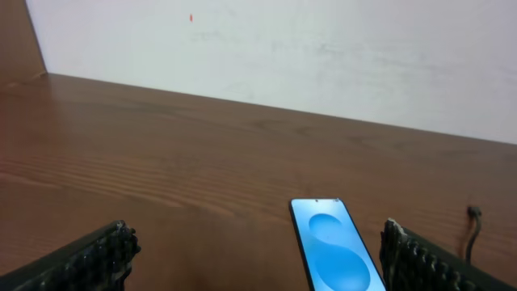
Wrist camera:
If I want the fingers aimed exactly at the phone seen at column 340, row 266, how do I shift them without going forward?
8.4 centimeters to the right, 16.0 centimeters down

Work out how far the phone seen at column 340, row 266 is from the camera's viewpoint.
27.2 centimeters

